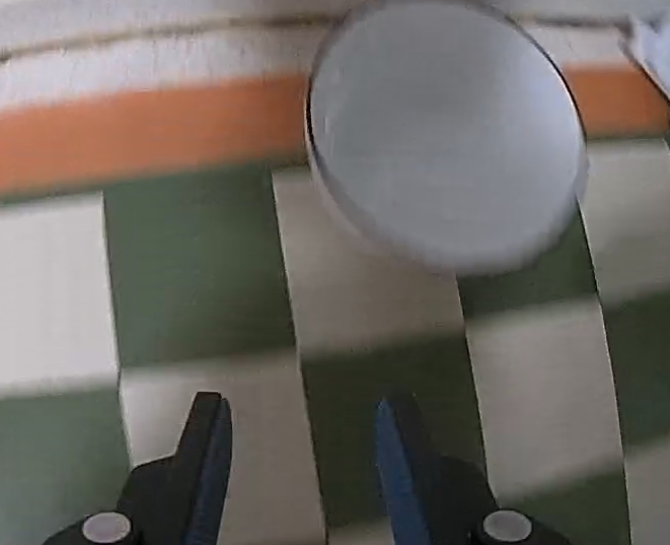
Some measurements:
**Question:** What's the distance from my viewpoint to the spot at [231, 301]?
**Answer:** approximately 26.5 centimetres

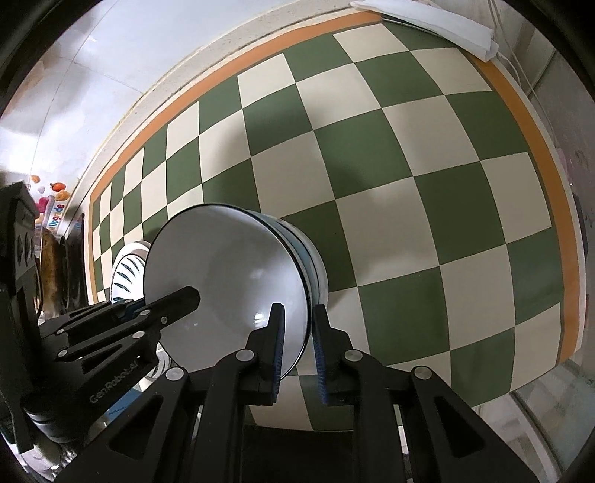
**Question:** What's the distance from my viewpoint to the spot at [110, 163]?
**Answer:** approximately 40.3 centimetres

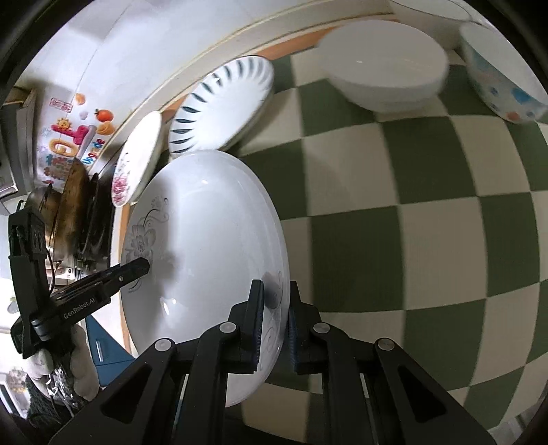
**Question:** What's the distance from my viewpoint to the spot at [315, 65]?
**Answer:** approximately 19.9 centimetres

